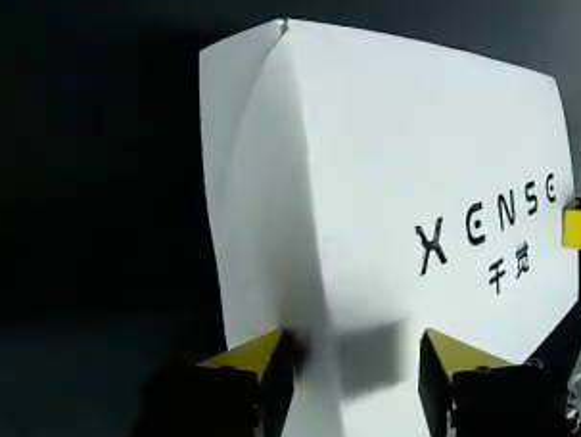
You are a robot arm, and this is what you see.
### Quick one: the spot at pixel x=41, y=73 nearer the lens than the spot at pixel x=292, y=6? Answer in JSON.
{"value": true}

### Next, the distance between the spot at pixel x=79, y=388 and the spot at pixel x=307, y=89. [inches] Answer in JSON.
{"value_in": 5.7}

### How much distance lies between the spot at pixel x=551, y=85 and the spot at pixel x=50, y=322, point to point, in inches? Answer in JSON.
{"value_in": 10.3}

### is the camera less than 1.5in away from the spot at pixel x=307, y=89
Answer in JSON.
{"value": false}

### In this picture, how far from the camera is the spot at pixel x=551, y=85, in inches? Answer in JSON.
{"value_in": 7.0}

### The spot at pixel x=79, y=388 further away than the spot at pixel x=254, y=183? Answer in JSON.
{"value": true}

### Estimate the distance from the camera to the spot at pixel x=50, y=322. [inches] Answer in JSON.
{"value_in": 5.1}

